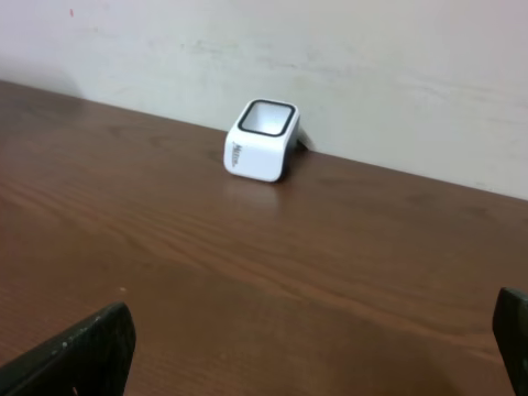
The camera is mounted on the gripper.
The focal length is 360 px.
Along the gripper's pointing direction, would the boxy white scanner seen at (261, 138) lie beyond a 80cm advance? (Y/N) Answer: N
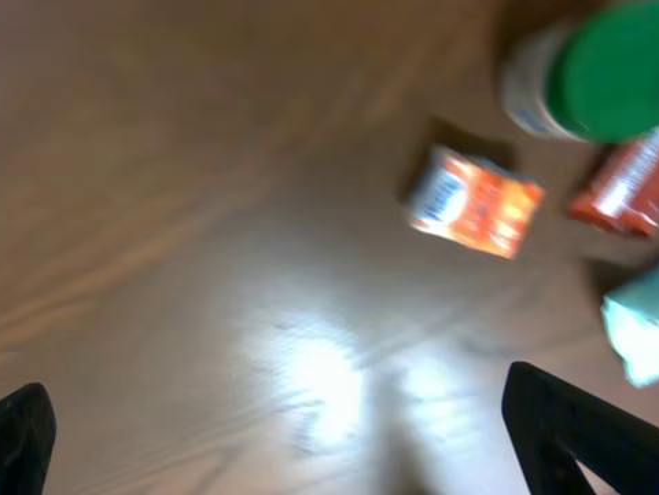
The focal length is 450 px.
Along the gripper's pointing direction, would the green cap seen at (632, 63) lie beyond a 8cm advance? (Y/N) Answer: Y
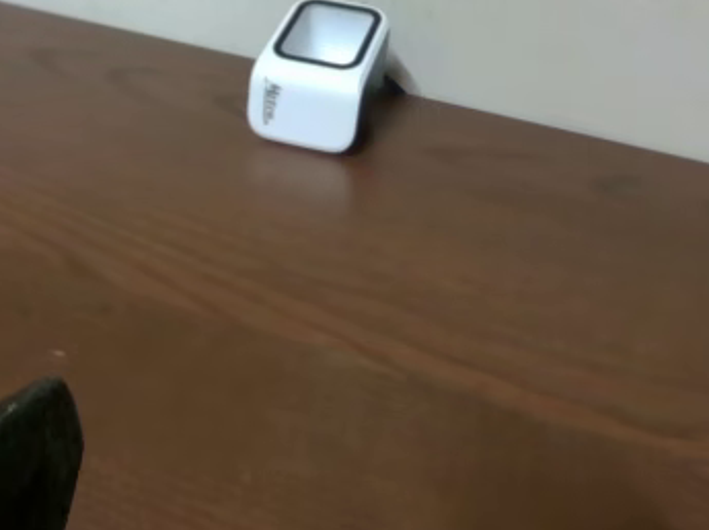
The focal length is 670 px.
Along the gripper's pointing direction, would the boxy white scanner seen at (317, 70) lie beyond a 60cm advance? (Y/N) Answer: N
